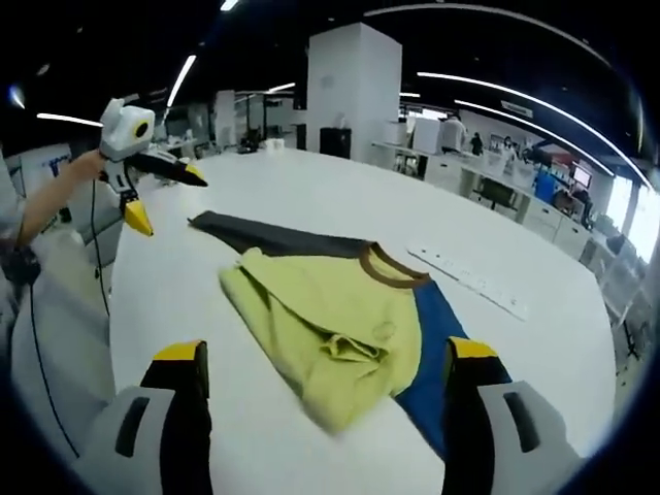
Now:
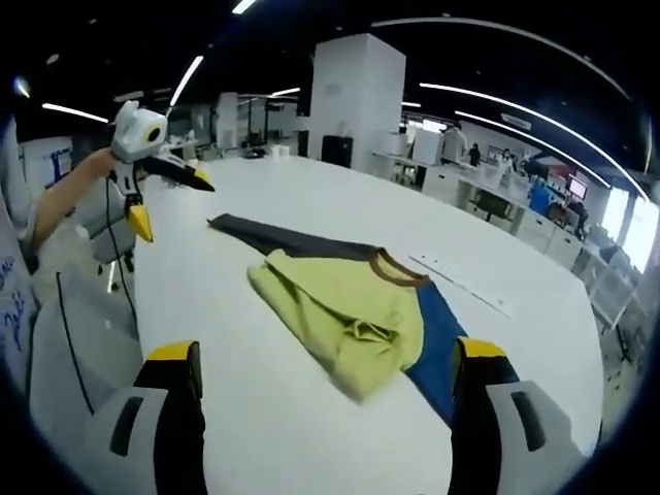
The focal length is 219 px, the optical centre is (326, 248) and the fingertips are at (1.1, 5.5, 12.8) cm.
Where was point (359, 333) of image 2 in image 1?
[337, 351]
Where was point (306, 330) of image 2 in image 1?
[275, 345]
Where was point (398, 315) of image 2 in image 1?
[391, 324]
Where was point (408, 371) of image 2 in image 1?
[399, 397]
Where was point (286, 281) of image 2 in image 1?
[258, 285]
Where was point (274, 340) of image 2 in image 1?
[240, 356]
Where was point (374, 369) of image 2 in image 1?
[355, 396]
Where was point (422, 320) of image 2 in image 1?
[420, 329]
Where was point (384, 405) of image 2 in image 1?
[365, 438]
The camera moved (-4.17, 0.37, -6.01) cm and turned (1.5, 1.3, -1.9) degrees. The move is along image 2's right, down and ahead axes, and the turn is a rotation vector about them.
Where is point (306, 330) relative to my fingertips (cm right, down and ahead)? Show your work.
In image 1: (275, 345)
Lens distortion: too large to triangulate
Depth by eye ~ 29.4 cm
Right of the camera ~ -2.7 cm
Down from the camera ~ 11.6 cm
Offset = (right, down, depth) - fingertips = (-2.7, 11.6, 29.4) - (1.1, 5.5, 12.8) = (-3.8, 6.1, 16.6) cm
If I closed now, would that point be between the fingertips? no
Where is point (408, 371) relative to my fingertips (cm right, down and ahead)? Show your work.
In image 1: (399, 397)
Lens distortion: too large to triangulate
Depth by eye ~ 24.7 cm
Right of the camera ~ 11.2 cm
Down from the camera ~ 16.7 cm
Offset = (right, down, depth) - fingertips = (11.2, 16.7, 24.7) - (1.1, 5.5, 12.8) = (10.1, 11.2, 11.9) cm
If I closed now, would that point be between the fingertips? no
